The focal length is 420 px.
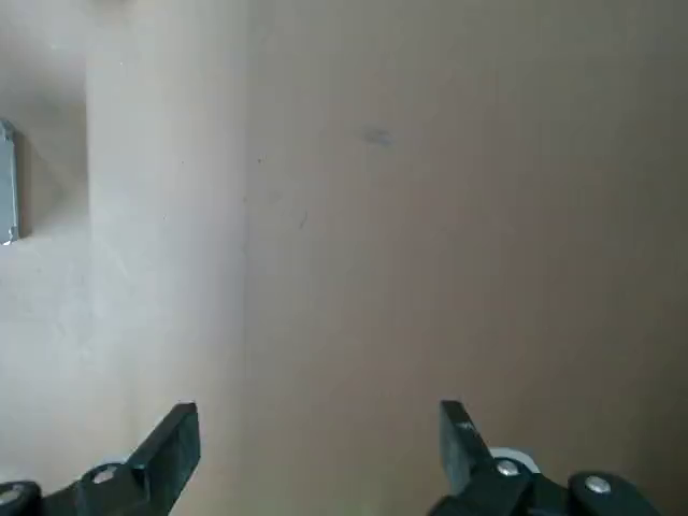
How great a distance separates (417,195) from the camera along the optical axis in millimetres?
568

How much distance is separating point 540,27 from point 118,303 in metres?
0.683

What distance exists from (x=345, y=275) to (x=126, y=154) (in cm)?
34.0

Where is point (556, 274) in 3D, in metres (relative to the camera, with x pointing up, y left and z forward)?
(-0.021, -0.300, 0.589)

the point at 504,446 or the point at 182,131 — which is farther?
the point at 504,446

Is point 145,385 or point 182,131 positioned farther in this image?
point 145,385

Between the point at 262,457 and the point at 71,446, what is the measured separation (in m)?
0.295

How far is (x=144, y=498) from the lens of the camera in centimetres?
9.8

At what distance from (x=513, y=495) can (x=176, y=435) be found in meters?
0.092

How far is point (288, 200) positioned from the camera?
569mm

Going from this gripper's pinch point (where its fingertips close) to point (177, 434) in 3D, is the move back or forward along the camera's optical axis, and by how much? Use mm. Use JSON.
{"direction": "back", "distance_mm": 33}

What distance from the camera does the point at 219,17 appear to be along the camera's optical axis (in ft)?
1.726

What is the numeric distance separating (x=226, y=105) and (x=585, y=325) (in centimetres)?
59.1

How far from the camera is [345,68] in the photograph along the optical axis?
21.16 inches

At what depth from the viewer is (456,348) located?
60.9 centimetres

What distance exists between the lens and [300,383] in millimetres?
617

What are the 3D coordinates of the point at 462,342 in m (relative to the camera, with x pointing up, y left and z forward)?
(-0.121, -0.171, 0.607)

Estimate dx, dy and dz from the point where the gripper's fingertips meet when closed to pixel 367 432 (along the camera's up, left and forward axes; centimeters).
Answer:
(-20.9, -4.2, 47.7)

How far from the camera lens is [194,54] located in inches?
21.03

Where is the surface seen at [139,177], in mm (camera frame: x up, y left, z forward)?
(111, 280, 563)

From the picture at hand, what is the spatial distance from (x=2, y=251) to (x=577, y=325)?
0.828 m

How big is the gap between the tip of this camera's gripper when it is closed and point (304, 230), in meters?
0.434

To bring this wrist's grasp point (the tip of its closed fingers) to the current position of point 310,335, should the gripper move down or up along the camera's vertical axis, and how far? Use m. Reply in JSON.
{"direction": "down", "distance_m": 0.056}

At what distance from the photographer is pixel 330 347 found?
60.7 centimetres

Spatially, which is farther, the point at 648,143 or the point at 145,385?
the point at 145,385
